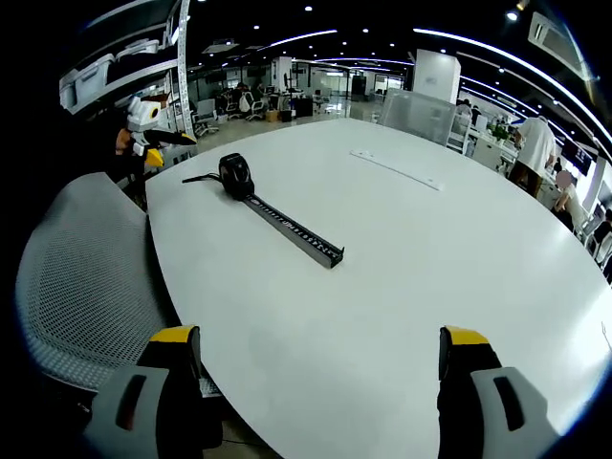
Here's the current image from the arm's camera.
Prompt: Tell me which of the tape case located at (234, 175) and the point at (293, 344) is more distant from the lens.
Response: tape case located at (234, 175)

